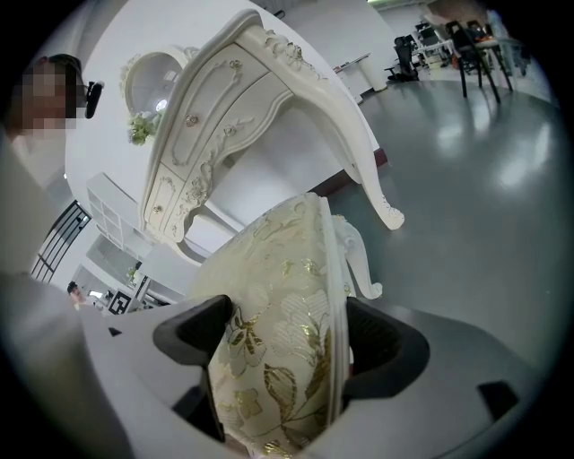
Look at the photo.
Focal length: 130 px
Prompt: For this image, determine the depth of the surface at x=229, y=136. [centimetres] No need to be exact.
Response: About 27 cm

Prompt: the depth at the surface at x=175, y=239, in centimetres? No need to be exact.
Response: About 54 cm

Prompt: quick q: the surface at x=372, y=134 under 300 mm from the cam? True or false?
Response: False

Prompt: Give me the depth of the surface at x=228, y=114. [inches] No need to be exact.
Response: About 9 in

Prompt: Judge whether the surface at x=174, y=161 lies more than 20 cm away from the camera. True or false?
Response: True

